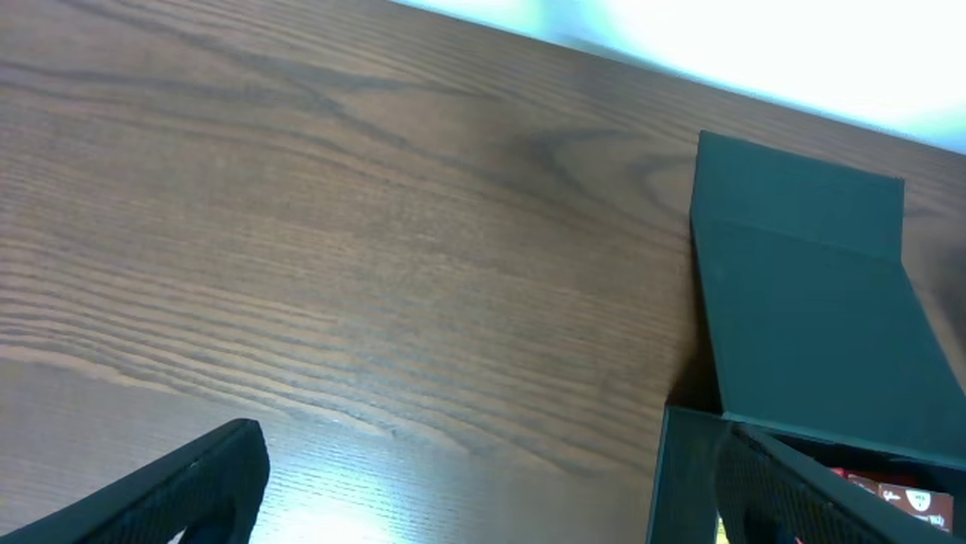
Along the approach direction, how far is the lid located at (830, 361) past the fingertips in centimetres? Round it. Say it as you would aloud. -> twenty-two centimetres
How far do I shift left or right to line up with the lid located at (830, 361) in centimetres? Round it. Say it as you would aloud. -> right twenty-five centimetres
